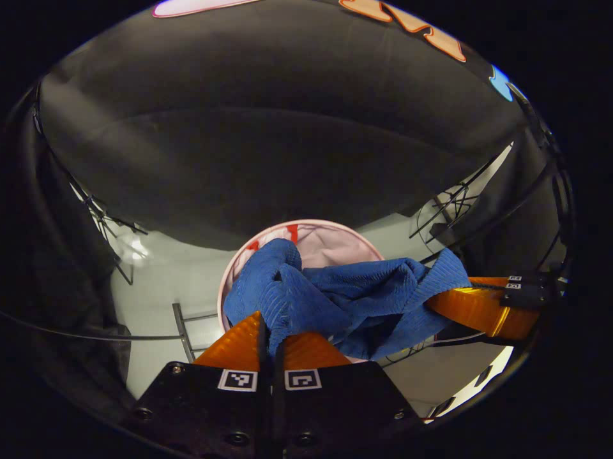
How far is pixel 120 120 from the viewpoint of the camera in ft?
0.78

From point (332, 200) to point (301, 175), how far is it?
6.32 inches

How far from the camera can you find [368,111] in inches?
14.15

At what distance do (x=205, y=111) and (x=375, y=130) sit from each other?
374mm

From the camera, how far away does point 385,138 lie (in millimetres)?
425

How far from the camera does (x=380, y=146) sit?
0.45 metres

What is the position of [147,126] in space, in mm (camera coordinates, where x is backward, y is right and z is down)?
(-285, -327, -263)

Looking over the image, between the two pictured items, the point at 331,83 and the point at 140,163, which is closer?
the point at 331,83

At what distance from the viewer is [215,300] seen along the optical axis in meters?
0.73

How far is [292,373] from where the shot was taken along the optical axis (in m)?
0.07

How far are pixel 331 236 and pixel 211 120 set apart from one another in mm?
402

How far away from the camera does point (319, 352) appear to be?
93 mm

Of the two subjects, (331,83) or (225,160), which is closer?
(331,83)

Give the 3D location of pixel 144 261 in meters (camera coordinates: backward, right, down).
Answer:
(-0.716, -0.742, 0.168)

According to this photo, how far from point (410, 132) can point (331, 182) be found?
275 millimetres

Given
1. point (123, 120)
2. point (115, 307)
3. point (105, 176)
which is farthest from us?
point (115, 307)

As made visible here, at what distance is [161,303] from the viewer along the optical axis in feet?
2.14

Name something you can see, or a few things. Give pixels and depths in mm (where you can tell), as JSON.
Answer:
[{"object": "round pink laundry hamper", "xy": [335, 245], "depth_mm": 520}, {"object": "blue knitted garment", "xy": [348, 299]}]
